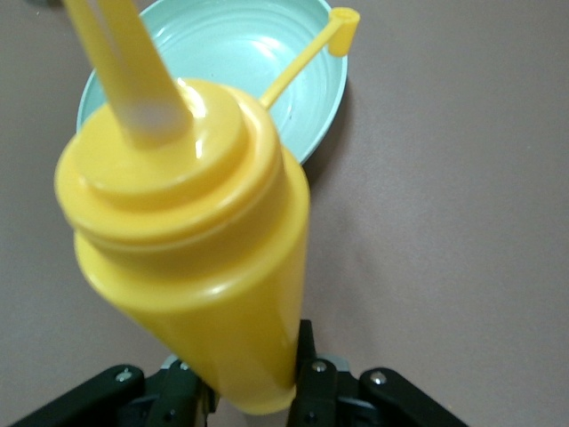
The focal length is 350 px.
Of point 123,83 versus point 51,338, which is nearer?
point 123,83

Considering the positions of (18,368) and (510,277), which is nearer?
(510,277)

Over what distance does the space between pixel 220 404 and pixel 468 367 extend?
0.130 meters

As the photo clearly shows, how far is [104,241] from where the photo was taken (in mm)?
49

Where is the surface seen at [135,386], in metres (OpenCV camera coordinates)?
(-0.048, 0.054, 0.107)

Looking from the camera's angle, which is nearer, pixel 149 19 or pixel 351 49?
pixel 351 49

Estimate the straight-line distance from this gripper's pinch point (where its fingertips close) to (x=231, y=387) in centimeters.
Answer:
5.9

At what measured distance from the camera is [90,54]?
4.5cm

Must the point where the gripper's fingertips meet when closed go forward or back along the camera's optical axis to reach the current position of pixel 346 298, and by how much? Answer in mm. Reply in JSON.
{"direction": "forward", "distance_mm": 26}

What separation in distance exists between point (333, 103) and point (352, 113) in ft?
0.106

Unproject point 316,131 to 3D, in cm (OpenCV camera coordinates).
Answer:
(1.8, -4.9, 20.3)

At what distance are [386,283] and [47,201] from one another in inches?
10.36

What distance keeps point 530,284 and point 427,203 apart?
6.4cm

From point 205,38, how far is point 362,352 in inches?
10.06

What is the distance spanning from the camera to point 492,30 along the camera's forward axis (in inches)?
8.65

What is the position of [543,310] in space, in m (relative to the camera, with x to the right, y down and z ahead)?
(0.124, 0.046, 0.165)

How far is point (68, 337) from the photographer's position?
0.227 meters

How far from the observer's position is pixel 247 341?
0.244ft

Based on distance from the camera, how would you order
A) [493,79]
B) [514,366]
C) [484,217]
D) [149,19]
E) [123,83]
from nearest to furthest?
[123,83], [514,366], [484,217], [493,79], [149,19]

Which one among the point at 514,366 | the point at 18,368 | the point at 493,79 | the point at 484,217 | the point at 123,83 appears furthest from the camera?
the point at 18,368

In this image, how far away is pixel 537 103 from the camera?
197 millimetres

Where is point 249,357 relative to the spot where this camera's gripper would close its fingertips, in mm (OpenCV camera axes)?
(2, -25, -79)

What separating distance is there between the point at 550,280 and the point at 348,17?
157 millimetres

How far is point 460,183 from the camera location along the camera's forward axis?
0.194 metres

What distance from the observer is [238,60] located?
26.0 centimetres

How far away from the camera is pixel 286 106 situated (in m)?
0.235

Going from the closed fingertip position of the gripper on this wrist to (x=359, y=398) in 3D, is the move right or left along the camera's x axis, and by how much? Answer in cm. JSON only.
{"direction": "right", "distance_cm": 3.4}
